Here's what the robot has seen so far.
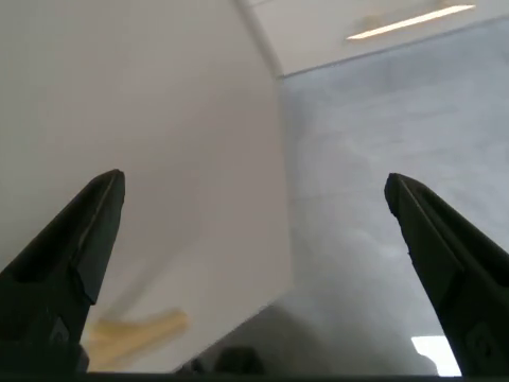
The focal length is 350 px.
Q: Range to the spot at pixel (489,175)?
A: The depth is 26.4 in.
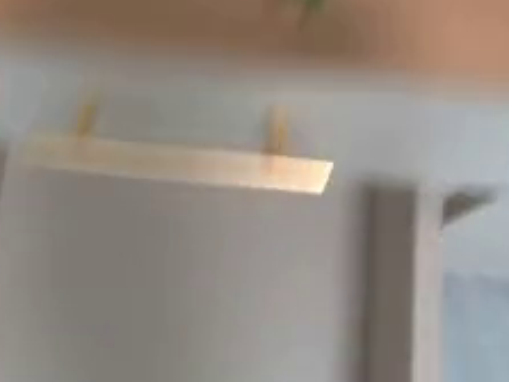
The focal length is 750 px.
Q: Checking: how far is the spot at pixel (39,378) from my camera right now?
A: Estimated at 24.5 in.
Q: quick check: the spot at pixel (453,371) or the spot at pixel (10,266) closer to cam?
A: The nearer one is the spot at pixel (10,266).
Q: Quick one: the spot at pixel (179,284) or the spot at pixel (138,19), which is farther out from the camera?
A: That would be the spot at pixel (179,284).
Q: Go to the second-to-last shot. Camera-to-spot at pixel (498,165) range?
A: Roughly 26.4 in from the viewpoint.
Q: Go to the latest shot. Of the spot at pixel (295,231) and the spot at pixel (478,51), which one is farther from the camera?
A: It would be the spot at pixel (295,231).
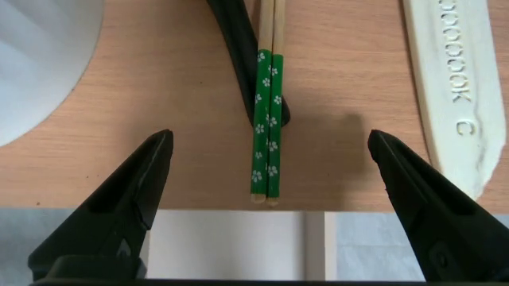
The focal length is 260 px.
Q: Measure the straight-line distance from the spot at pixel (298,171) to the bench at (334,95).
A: It comes to 2.5 in.
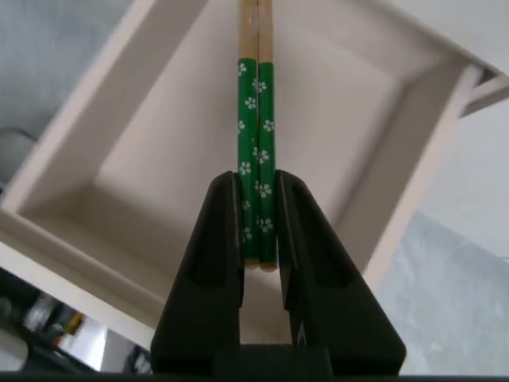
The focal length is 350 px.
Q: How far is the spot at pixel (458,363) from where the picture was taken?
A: 37.1 in or so.
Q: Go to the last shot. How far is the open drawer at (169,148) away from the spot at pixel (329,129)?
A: I get 9.1 in.
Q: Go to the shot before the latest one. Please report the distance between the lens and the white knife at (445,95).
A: About 7.3 in from the camera.
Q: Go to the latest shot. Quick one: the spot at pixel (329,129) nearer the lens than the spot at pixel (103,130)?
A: No.
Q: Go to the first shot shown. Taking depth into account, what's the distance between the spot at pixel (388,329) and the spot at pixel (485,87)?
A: Roughly 19.7 in in a straight line.
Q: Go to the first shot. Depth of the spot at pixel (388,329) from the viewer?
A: I'd say 26.7 in.
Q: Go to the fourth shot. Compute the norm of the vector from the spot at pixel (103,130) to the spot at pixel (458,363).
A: approx 40.8 in
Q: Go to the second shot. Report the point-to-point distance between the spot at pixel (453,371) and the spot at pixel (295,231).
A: Best guess: 18.4 in.
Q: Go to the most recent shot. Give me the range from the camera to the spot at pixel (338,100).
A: Looks like 19.7 in.
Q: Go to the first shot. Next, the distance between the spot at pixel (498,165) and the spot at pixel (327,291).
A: Around 15.6 in.
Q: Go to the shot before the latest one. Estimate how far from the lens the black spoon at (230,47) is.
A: I'd say 6.8 in.
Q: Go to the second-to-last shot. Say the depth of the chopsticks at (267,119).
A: It's roughly 6.4 in from the lens.
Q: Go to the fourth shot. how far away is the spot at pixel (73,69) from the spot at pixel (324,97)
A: approx 26.0 in
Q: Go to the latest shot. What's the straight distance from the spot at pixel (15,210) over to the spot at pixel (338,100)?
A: That's roughly 16.5 in.
